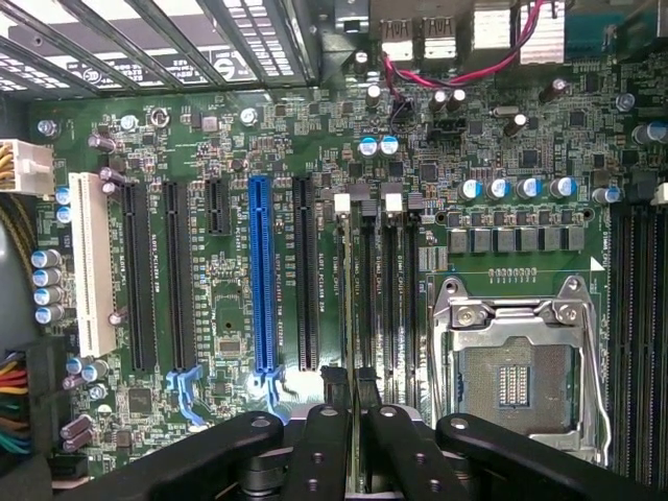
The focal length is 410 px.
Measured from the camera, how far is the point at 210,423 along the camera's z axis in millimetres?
203

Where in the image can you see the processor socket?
(517,364)

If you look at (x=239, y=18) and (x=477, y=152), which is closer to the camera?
(x=239, y=18)

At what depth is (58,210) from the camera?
19.3 cm

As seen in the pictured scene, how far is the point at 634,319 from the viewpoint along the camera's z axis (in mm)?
187

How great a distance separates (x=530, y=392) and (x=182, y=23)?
0.680 ft

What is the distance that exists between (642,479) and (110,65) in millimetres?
297

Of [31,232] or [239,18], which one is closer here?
[239,18]

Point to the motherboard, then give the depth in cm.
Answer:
[501,158], 18.8 cm

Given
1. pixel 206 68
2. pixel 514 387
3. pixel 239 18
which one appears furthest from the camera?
pixel 514 387

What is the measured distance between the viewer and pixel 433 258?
0.630 feet

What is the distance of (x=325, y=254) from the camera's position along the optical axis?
7.68 inches

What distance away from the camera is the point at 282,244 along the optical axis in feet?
0.643

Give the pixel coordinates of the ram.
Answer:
(351,445)

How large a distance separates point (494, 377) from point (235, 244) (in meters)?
0.137

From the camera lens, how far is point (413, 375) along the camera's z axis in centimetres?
19.5

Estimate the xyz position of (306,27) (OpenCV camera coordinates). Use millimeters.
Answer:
(-10, -83, 149)

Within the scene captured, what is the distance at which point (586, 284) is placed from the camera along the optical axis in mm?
189

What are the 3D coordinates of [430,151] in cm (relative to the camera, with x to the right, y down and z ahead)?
(4.5, -4.8, 18.9)

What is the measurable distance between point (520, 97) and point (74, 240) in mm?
214
